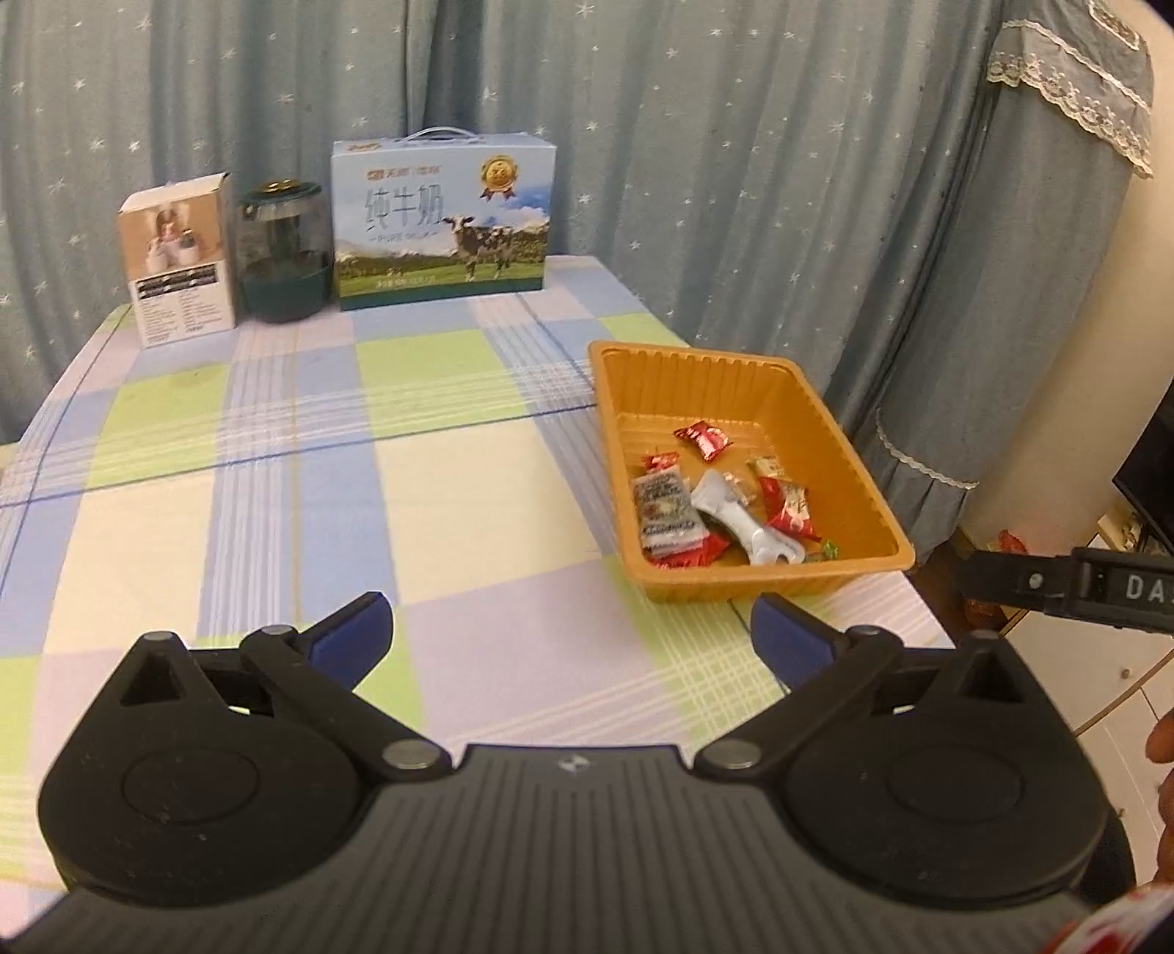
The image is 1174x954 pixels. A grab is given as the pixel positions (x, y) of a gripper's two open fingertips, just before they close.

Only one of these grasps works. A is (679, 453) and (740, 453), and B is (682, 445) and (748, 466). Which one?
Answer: A

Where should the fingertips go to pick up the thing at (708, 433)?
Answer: [[677, 426], [727, 461]]

